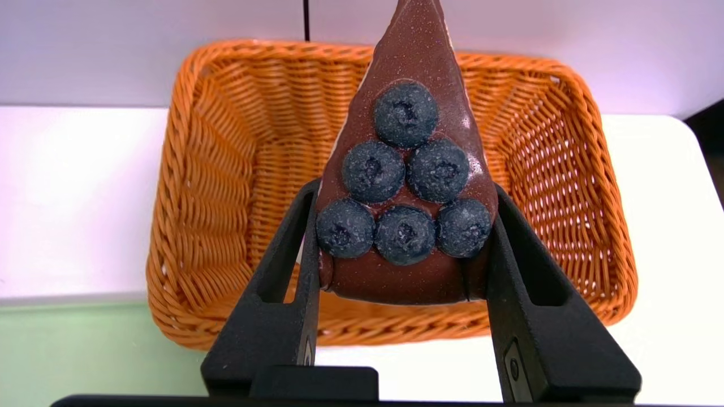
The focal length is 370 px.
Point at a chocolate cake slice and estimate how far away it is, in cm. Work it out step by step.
Pixel: (404, 169)
Edges: (332, 152), (482, 152)
Size in pixels = 482 - 332 = 150 px
Physical size ≈ 3.7 cm
Depth = focal length × physical size / size in pixels = 370 × 3.7 / 150 = 9.1 cm
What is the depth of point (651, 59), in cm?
29.6
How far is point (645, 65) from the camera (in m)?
0.30
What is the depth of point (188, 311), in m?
0.20
